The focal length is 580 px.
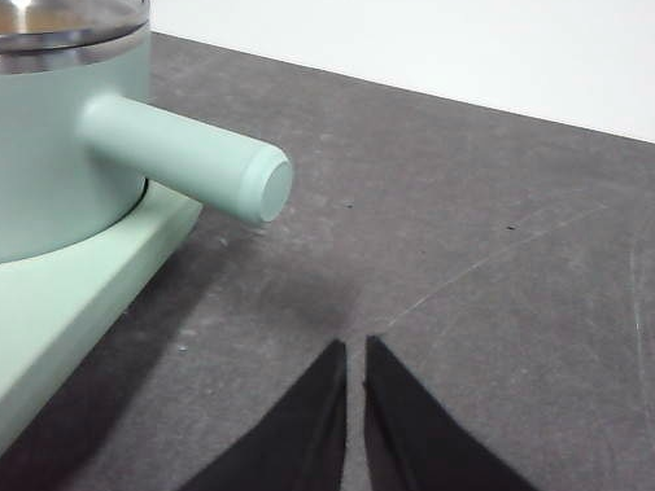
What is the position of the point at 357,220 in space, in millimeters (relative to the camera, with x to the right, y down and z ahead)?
(22, -18, 429)

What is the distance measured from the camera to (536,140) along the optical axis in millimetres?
632

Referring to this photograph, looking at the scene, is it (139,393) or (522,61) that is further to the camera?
(522,61)

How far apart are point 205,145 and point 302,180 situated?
0.818ft

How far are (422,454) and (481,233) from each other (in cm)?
37.8

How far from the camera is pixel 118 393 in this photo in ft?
0.889

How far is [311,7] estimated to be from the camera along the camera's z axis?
686 mm

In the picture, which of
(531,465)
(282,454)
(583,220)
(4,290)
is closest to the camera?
(282,454)

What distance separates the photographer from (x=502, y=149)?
0.593m

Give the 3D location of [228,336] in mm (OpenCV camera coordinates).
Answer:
(-51, 47, 311)

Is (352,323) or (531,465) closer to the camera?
(531,465)

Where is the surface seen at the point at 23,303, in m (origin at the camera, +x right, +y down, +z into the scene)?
(-0.114, 0.022, 0.229)

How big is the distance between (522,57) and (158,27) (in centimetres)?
44.9

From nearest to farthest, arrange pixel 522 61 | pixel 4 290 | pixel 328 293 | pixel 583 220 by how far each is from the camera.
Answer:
pixel 4 290 < pixel 328 293 < pixel 583 220 < pixel 522 61

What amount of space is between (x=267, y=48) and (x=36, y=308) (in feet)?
1.854

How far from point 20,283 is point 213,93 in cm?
39.5

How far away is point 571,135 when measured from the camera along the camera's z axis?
2.178 feet

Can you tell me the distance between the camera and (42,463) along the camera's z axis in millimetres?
238

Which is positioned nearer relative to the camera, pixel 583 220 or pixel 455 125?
pixel 583 220

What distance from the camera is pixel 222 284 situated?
0.345 meters

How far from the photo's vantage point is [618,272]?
42.3 centimetres

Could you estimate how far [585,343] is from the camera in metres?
0.348

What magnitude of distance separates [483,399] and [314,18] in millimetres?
536
